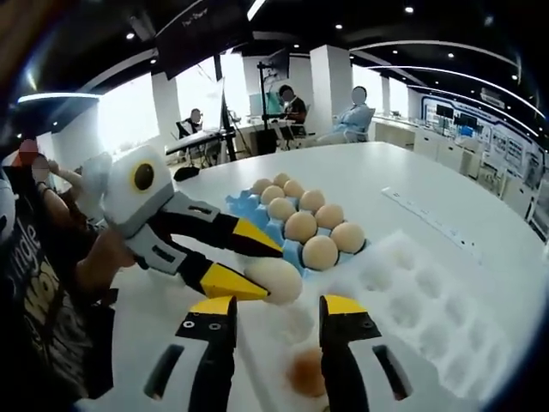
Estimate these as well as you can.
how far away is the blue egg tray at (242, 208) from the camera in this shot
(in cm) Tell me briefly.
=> Close to 31.8 cm.
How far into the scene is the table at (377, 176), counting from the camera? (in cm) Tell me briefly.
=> Roughly 46.8 cm from the viewpoint.
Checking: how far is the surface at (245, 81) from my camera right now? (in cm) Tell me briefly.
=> Roughly 361.3 cm from the viewpoint.
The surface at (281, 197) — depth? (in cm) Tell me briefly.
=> Depth: 27.2 cm.
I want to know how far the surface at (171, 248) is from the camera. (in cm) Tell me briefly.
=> 12.8 cm.
